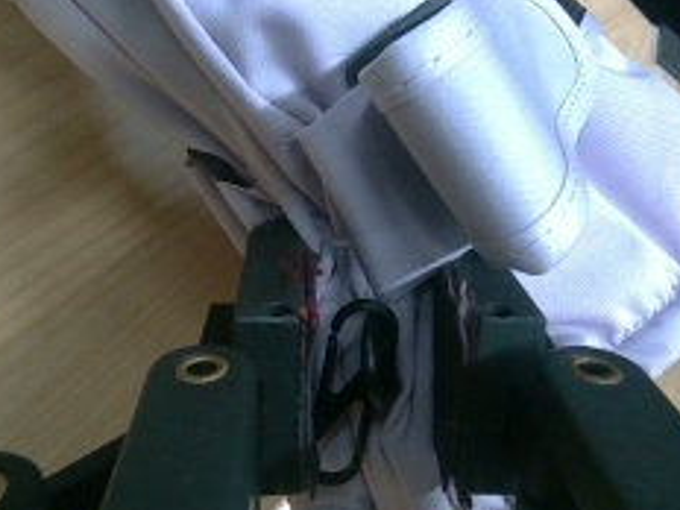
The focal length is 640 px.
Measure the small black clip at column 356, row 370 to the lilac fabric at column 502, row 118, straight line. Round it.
approx. 4 centimeters
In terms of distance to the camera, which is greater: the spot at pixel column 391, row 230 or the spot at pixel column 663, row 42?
the spot at pixel column 663, row 42
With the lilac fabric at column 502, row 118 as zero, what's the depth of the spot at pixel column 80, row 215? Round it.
approx. 8 centimeters
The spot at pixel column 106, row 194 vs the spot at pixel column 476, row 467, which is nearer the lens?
the spot at pixel column 476, row 467
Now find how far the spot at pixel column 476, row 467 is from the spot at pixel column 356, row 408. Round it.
approx. 2 centimeters
